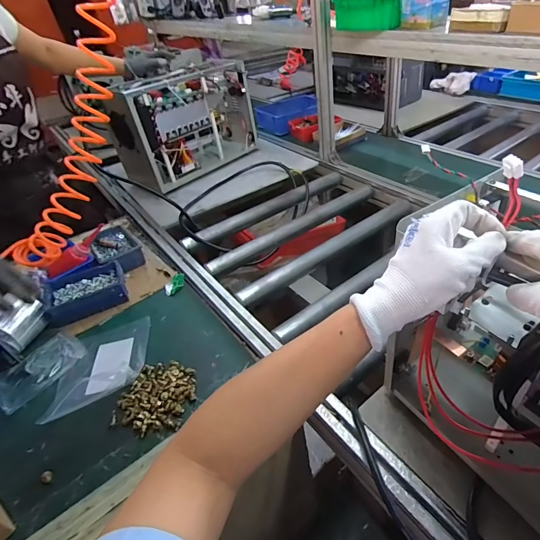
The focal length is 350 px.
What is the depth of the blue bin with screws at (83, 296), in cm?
72.3
